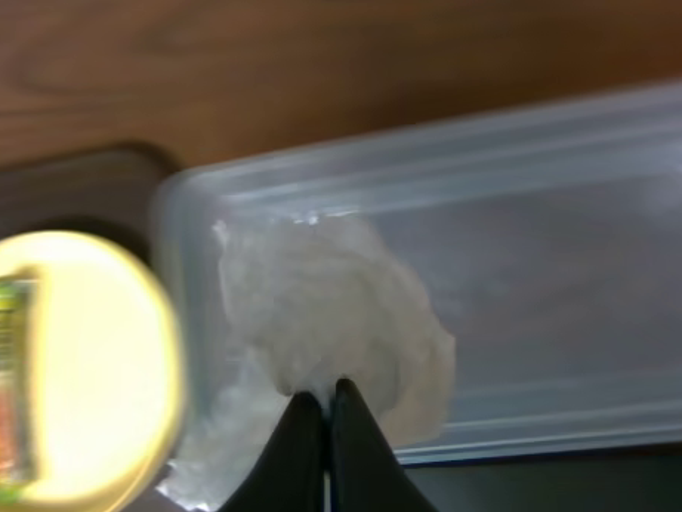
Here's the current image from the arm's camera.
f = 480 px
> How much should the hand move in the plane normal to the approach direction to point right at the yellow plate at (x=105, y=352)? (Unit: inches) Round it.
It's 5 in to the left and 5 in down in the gripper's frame.
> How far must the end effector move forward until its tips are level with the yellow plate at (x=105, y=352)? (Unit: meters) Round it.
The yellow plate at (x=105, y=352) is 0.17 m ahead.
